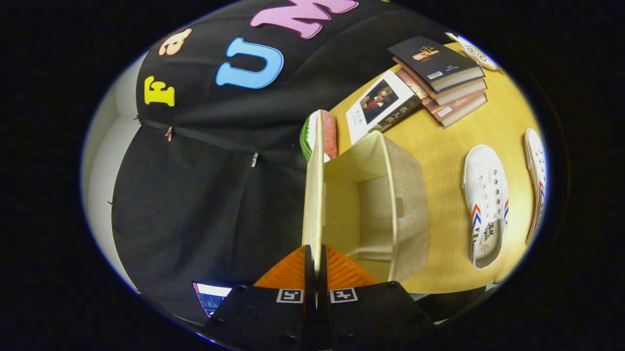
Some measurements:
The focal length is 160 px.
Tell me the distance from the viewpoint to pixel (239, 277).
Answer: 0.792 m.
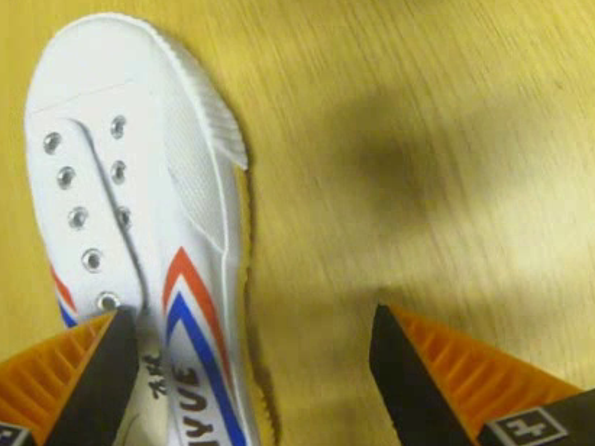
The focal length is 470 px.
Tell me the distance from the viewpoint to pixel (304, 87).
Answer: 0.188 m.
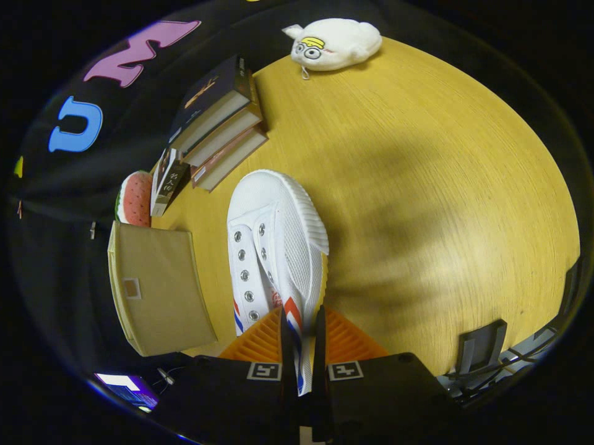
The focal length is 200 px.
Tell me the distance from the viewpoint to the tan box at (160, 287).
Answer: 0.288 m.
